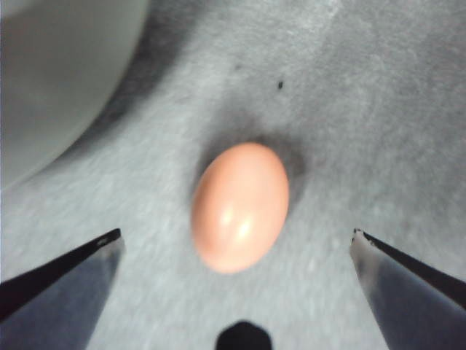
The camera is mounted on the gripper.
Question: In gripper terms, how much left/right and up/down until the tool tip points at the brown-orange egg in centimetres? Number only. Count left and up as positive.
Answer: -0.1, +0.9

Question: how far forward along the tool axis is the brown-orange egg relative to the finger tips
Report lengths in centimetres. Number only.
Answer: 0.9

